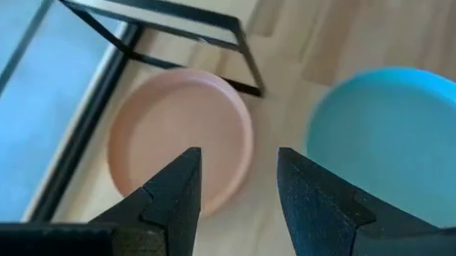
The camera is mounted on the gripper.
Determine if the end effector, advanced 0.5 meters along its pointing direction, would still be short of the peach plate at <181, 140>.
a: Yes b: No

b

How far apart are the jaw tips and the grey-teal plate at <398, 149>?
a: 0.29 meters b: 0.46 meters

a

Quick one: lateral offset from the jaws to the peach plate at <181, 140>?
a: left by 0.05 meters b: right by 0.05 meters

a

